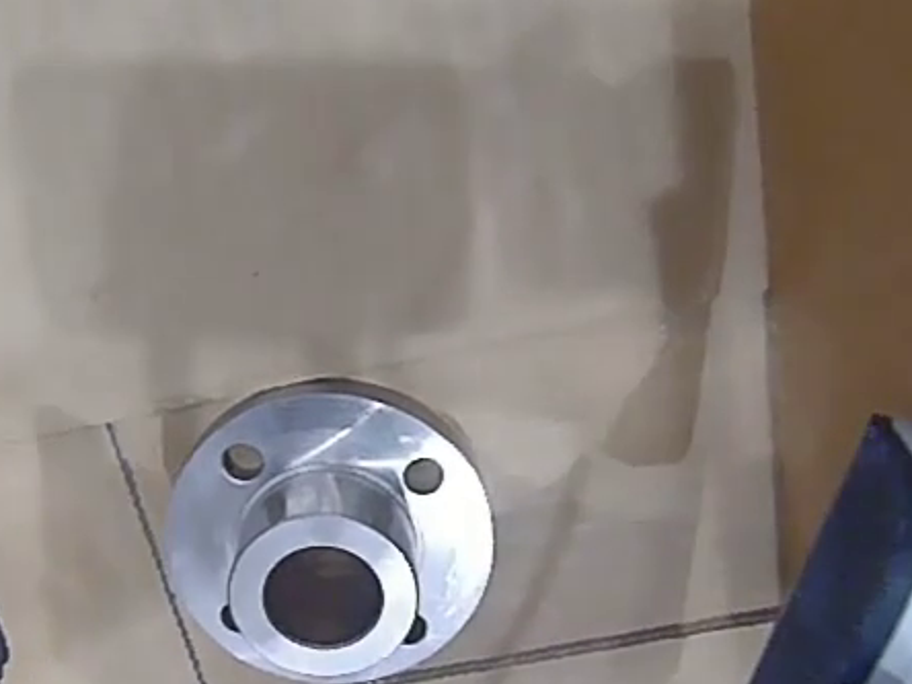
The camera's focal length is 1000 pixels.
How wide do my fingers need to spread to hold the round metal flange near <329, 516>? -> Close to 2.2 inches.
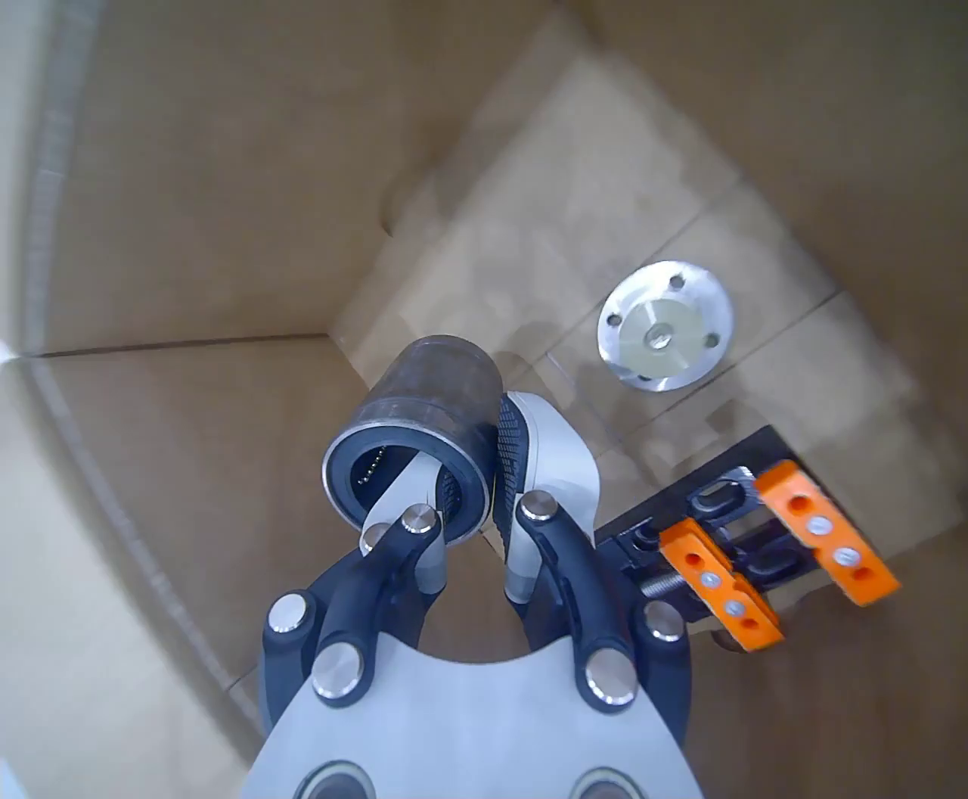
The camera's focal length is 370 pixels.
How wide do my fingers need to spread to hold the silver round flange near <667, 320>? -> Close to 2.4 inches.
